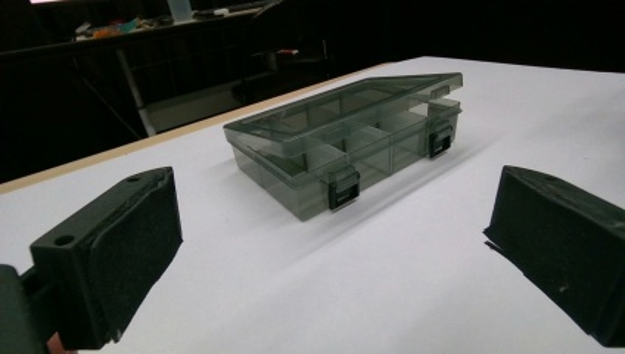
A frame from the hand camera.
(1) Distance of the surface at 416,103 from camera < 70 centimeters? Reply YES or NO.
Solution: YES
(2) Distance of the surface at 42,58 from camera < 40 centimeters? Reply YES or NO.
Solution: NO
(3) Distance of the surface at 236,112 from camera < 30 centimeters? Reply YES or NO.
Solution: NO
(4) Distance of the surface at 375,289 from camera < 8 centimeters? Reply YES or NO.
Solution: NO
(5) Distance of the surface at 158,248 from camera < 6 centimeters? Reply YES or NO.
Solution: NO
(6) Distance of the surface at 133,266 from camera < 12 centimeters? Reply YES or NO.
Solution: YES
